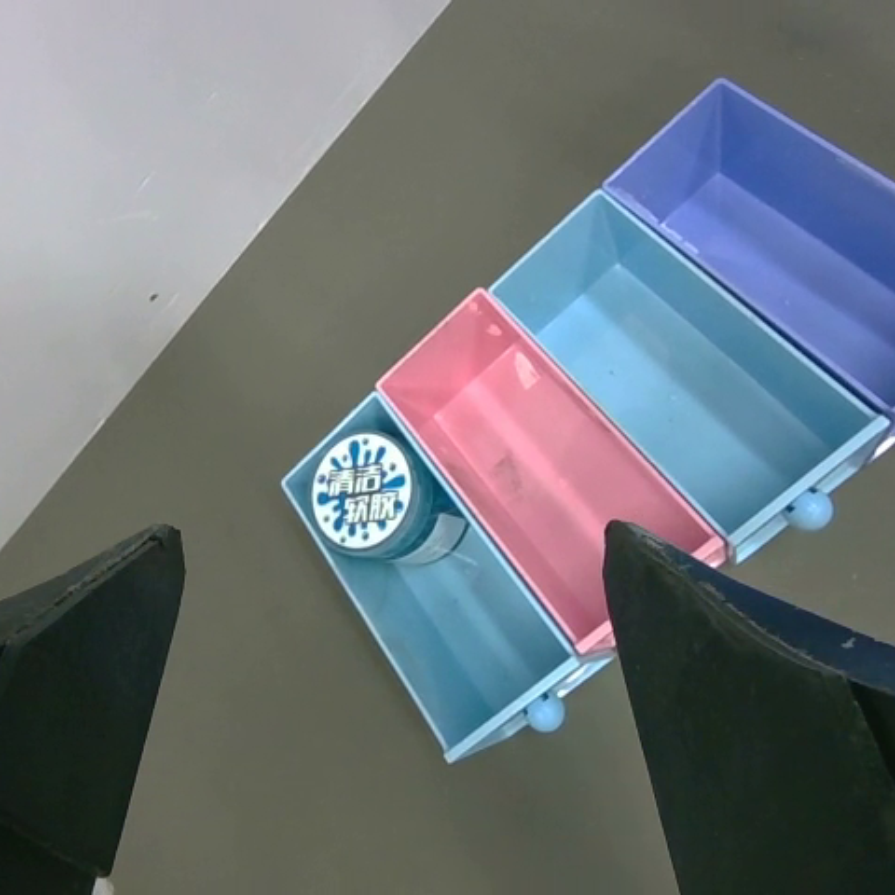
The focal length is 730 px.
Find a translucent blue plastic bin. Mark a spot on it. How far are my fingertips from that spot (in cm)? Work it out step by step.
Where the fingertips would meet: at (388, 542), depth: about 14.9 cm
Translucent blue plastic bin: at (470, 644), depth: about 39.8 cm
Forward = object depth - fingertip depth = 39.8 - 14.9 = 24.9 cm
Right of the fingertips: about 4.6 cm
Down from the fingertips: about 8.8 cm
Total distance = sqrt(forward^2 + right^2 + down^2) = sqrt(24.9^2 + 4.6^2 + 8.8^2) = 26.8 cm
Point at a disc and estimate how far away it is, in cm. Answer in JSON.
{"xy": [370, 496], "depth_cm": 36.5}
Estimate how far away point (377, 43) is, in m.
0.502
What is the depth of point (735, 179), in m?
0.390
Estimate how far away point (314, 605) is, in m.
0.450
